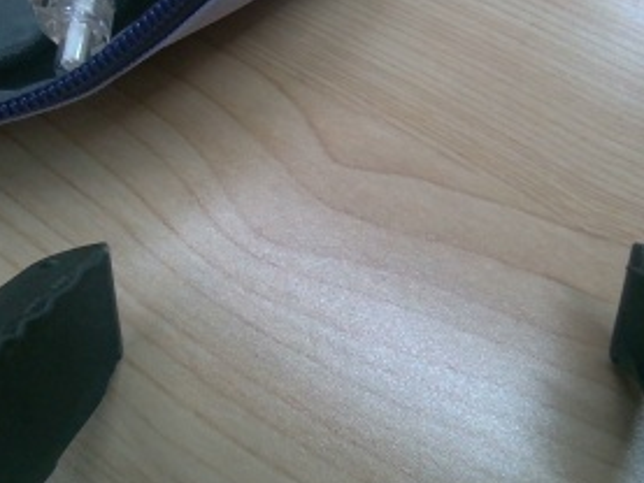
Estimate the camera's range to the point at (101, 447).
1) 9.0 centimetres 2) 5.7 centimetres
1)
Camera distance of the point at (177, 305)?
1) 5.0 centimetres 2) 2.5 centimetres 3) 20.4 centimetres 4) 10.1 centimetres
4)
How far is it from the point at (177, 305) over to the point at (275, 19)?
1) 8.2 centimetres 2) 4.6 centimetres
1)
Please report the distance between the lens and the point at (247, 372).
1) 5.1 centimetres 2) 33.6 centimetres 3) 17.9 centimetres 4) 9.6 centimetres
4)
